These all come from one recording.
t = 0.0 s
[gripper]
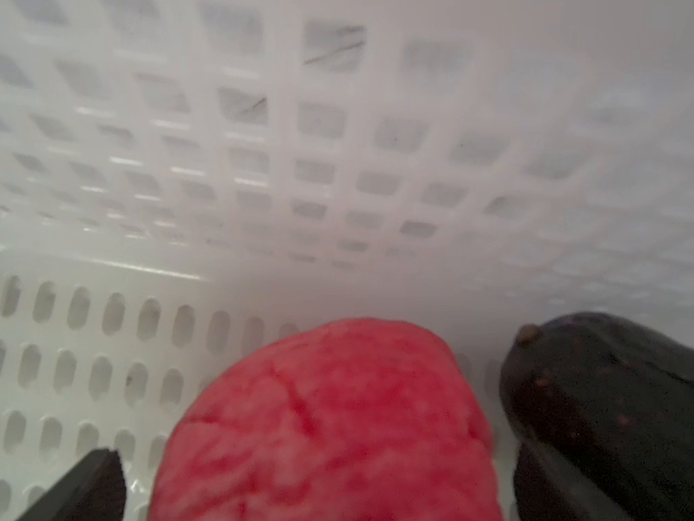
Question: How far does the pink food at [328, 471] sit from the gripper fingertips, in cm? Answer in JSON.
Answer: {"value_cm": 3.7}

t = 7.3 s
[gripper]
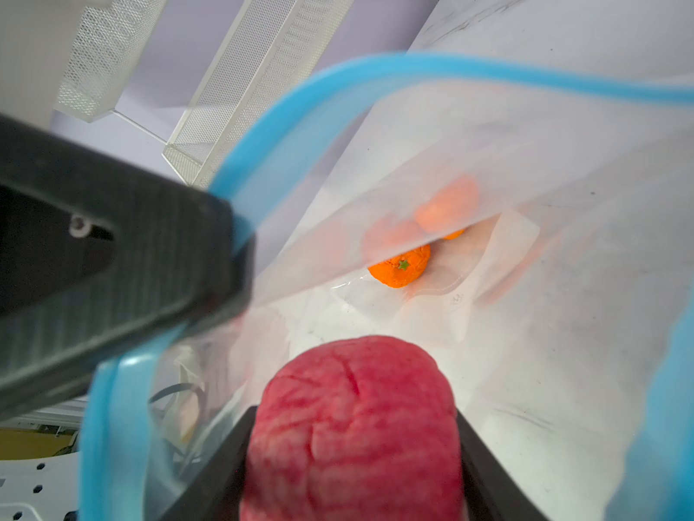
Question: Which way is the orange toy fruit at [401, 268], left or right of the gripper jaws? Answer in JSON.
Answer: {"value": "right"}

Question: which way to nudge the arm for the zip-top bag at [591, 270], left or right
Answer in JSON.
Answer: {"value": "right"}

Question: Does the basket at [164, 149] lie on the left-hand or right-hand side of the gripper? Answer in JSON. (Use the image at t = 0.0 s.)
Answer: {"value": "left"}

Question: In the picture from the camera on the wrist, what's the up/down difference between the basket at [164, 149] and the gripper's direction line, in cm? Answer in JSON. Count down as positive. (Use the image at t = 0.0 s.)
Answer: {"down_cm": -6.2}

